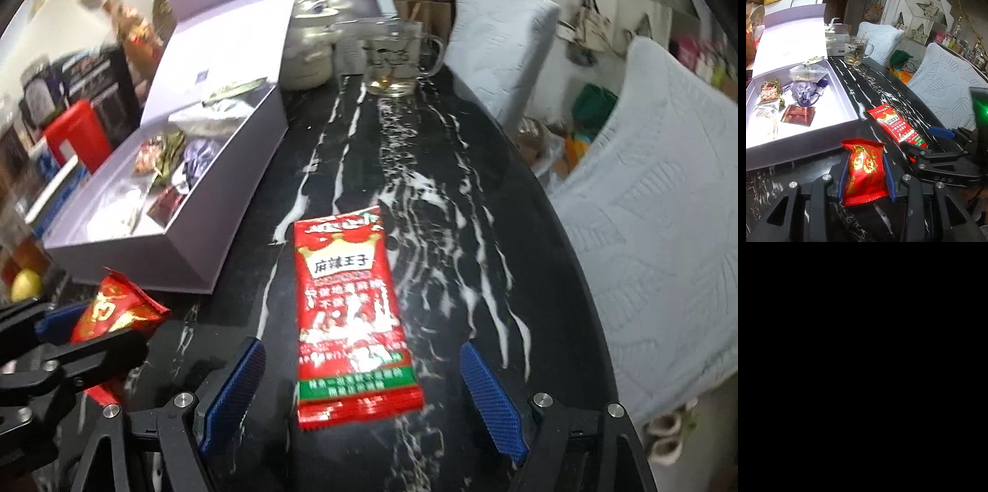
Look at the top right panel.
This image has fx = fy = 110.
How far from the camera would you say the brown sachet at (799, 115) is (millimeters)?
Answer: About 182 mm from the camera.
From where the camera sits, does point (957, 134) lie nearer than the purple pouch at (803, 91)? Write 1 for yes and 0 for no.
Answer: 1
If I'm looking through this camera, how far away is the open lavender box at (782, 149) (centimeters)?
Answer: I'd estimate 11.3 cm.
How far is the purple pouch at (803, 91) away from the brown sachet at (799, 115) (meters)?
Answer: Around 0.052 m.
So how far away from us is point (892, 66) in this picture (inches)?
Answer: 76.0 in from the camera.
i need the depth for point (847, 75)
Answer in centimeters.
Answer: Around 33.3 cm.
